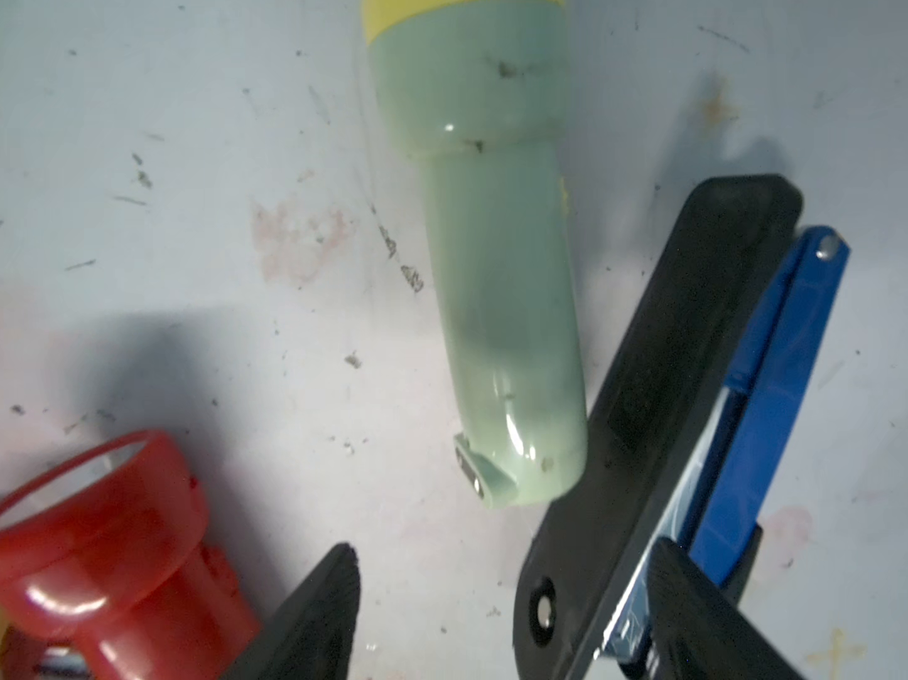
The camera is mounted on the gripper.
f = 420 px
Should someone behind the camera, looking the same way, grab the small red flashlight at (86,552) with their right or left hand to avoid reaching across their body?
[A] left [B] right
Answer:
A
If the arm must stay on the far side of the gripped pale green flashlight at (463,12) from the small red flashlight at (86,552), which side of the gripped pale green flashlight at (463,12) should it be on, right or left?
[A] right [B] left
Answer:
A
